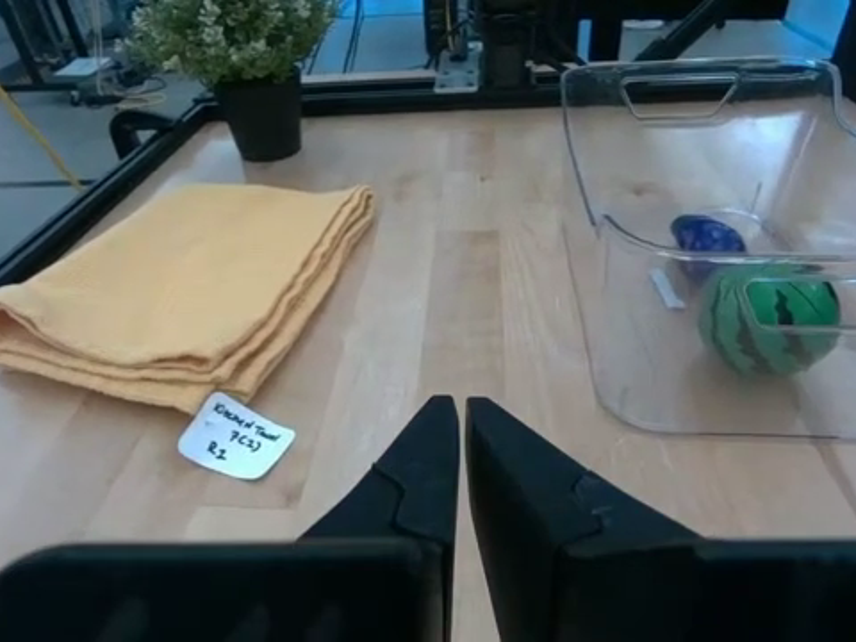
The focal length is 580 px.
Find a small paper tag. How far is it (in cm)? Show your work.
Pixel: (234, 443)
Edges: (220, 471), (251, 411)
Apparent size = √((251 − 220)² + (471 − 411)²) = 68 px
Actual size ≈ 3.4 cm
Depth = focal length × actual size ÷ apparent size = 580 × 3.4 ÷ 68 = 29.0 cm
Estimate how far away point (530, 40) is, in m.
0.628
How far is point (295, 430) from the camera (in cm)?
29.6
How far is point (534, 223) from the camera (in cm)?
44.3
